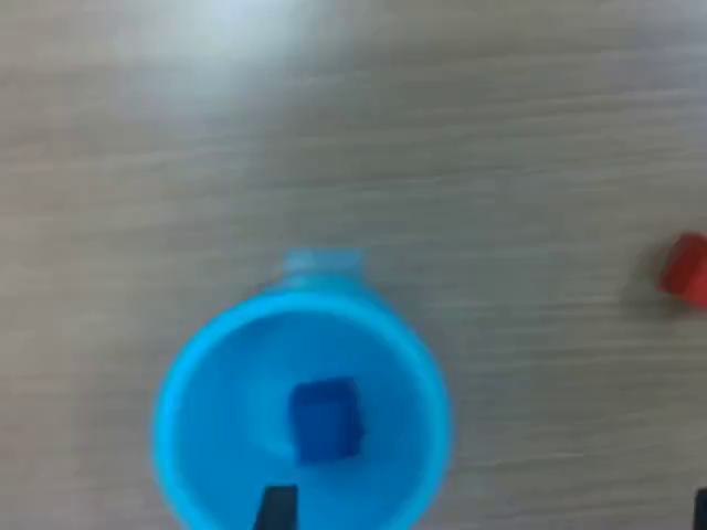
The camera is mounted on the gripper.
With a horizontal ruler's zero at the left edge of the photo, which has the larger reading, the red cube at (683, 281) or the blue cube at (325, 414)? the red cube
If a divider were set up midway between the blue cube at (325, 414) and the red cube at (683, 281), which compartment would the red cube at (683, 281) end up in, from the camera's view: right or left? right
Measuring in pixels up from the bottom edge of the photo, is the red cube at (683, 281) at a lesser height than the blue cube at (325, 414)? no
